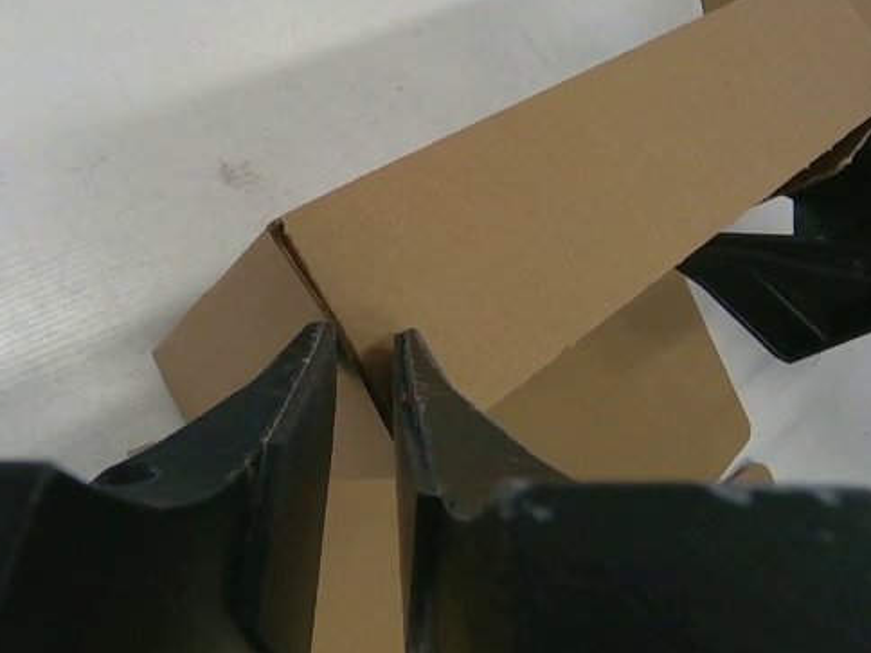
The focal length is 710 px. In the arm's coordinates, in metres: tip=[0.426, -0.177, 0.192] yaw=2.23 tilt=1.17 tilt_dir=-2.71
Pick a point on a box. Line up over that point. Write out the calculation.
Box: at (526, 240)
Spot straight below the gripper: (361, 343)
Offset right in the image ≈ 0.043 m
Offset up in the image ≈ 0.028 m
Image right, in the arm's axes = (cos(yaw), sin(yaw)) = (cos(2.23), sin(2.23)) = (-0.612, 0.790)
Image up, in the arm's axes = (-sin(yaw), cos(yaw)) = (-0.790, -0.612)
Move = offset right × image right + offset up × image up = 0.043 × (-0.612, 0.790) + 0.028 × (-0.790, -0.612) = (-0.048, 0.017) m
New position = tip + move = (0.426, -0.177) + (-0.048, 0.017) = (0.378, -0.160) m
Length of the move = √((-0.048)² + 0.017²) = 0.051 m
Lined up to begin with (within 0.02 m)? 0.051 ≥ 0.02, so no
